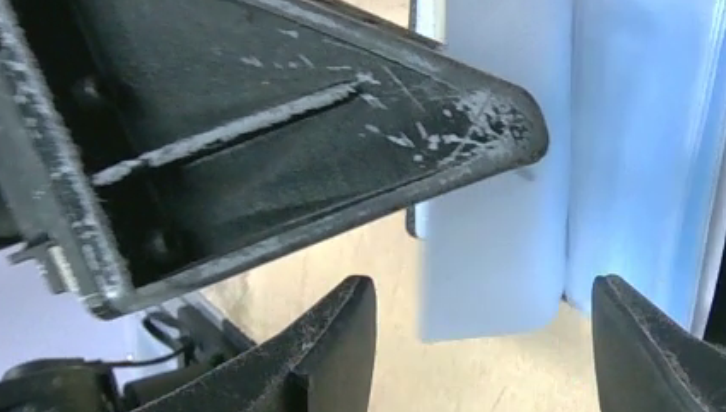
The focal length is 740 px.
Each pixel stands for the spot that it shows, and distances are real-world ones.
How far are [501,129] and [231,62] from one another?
0.05 m

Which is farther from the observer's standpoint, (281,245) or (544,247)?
(544,247)

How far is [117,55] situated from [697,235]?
130mm

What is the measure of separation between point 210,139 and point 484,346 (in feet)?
0.54

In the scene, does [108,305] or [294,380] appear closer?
[294,380]

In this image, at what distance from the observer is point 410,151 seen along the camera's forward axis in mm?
136

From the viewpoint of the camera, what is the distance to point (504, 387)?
264mm

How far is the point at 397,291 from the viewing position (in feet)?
1.05

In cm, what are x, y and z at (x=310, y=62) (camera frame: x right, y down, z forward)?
(-0.9, -2.6, 13.7)

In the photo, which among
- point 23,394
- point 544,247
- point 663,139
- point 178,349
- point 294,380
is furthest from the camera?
point 178,349

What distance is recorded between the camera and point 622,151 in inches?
7.31

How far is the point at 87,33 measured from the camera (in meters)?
0.15

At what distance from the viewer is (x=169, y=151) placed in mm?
141

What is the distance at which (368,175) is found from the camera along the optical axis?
0.14 m

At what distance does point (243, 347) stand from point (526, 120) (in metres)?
0.39

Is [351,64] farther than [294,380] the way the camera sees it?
Yes

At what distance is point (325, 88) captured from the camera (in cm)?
13.7

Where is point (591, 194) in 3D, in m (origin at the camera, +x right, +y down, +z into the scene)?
(0.063, -0.003, 0.198)

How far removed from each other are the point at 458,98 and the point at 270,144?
0.119ft

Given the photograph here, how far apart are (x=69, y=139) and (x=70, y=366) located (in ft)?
1.14

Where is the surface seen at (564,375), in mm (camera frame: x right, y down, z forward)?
(66, 56, 236)

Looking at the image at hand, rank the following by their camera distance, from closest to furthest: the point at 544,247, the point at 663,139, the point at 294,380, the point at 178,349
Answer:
the point at 294,380, the point at 663,139, the point at 544,247, the point at 178,349

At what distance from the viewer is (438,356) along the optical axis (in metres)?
0.30
